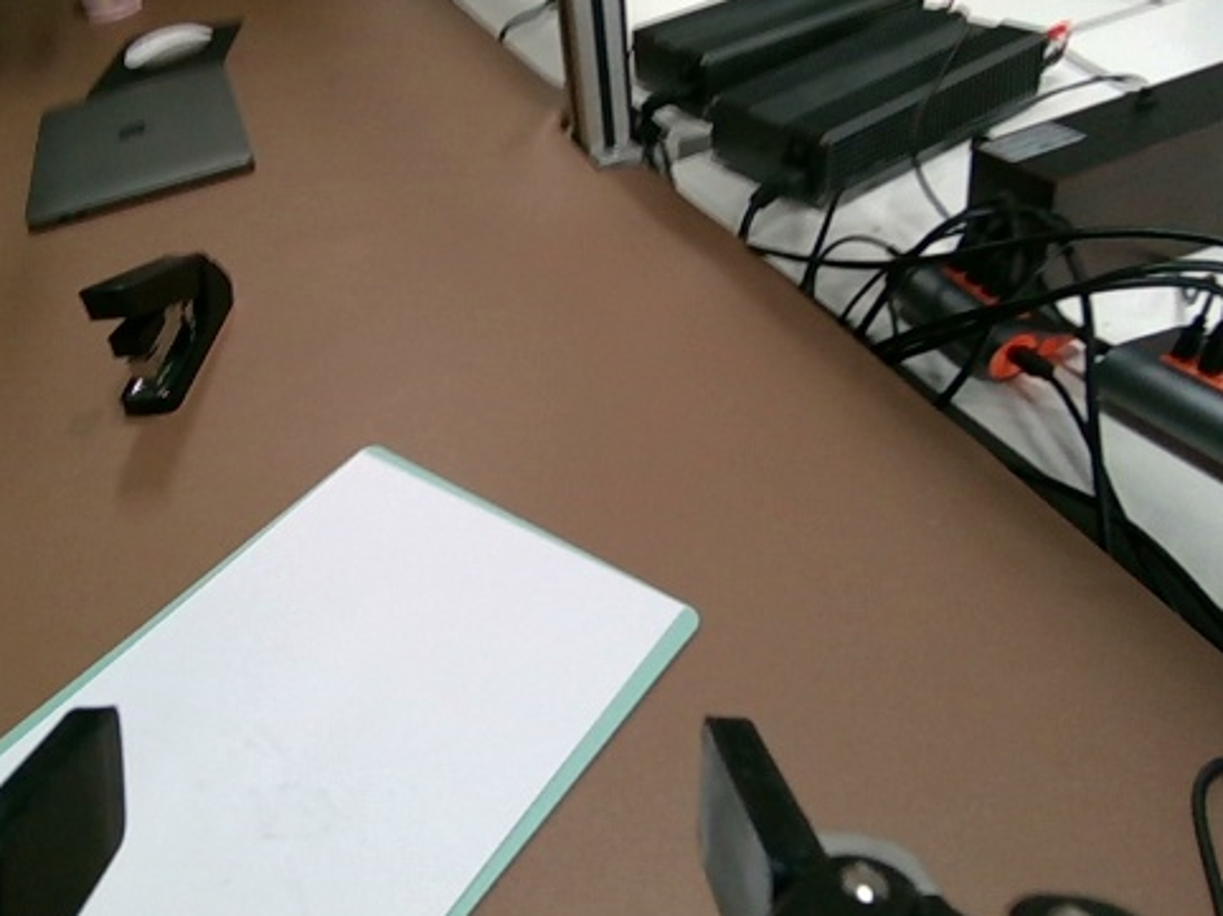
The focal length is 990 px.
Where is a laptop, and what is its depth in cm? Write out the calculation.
Position in the image: (150, 135)
Edges: (33, 171), (238, 111)
Span in the image = √((238 - 33)² + (171 - 111)²) = 214 px
Real span ≈ 20.9 cm
Depth = focal length × real span / span in the image = 990 × 20.9 / 214 = 96.7 cm
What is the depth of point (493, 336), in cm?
63.5
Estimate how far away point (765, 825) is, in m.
0.116
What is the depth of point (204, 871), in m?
0.377
